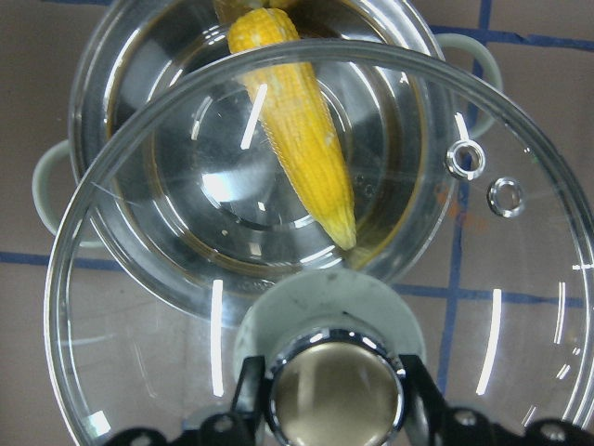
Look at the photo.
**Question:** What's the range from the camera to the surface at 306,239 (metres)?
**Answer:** 0.340

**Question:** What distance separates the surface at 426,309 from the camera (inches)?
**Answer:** 16.1

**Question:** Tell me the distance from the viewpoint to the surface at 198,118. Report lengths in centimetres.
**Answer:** 31.6

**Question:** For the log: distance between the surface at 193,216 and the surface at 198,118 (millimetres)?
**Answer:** 72

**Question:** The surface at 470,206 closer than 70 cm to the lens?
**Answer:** yes

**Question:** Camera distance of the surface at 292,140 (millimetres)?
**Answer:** 301

